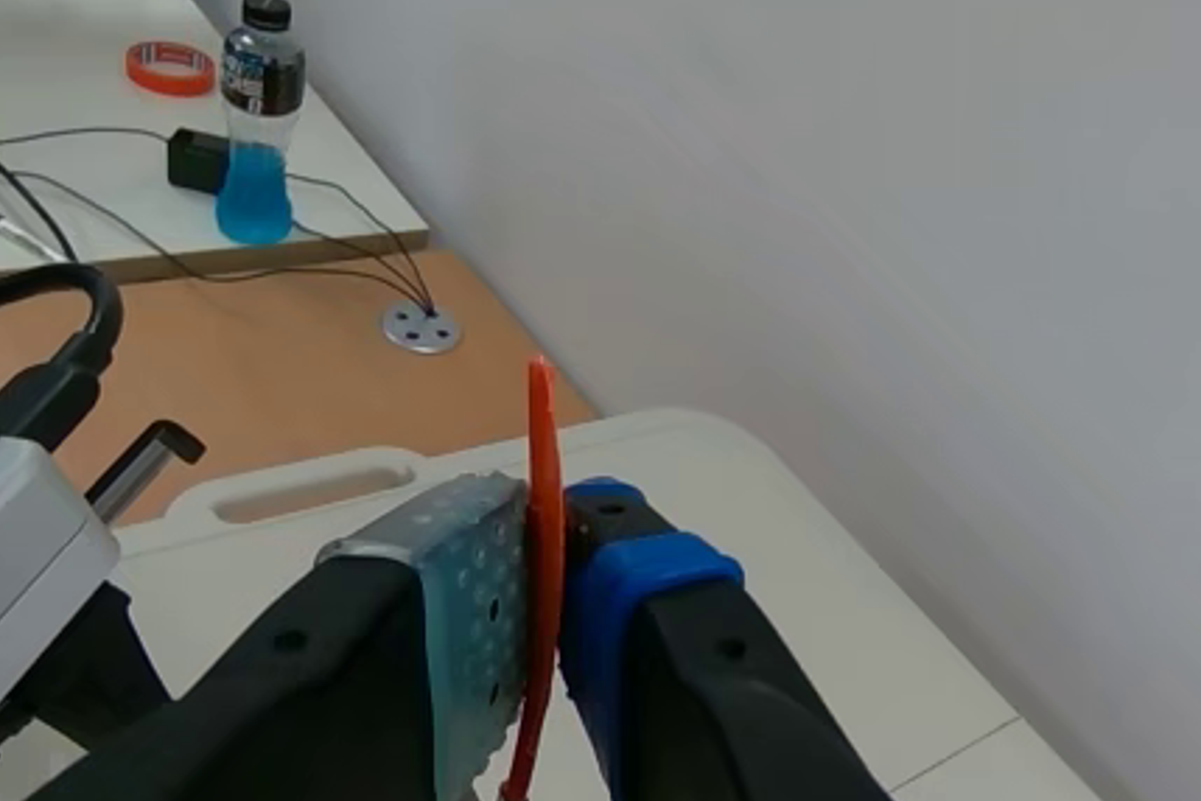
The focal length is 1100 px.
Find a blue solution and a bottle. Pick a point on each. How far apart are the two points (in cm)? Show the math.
Blue solution: pixel (250, 205), depth: about 102.9 cm
Bottle: pixel (261, 60), depth: about 92.0 cm
Gap across the image: about 10.7 cm
Depth gap = 102.9 - 92.0 = 10.9 cm
Straight-line distance = sqrt(gap across the image^2 + depth gap^2) = sqrt(10.7^2 + 10.9^2) = 15.3 cm
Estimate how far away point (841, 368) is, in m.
0.772
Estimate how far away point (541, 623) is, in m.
0.123
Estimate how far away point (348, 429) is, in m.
0.908
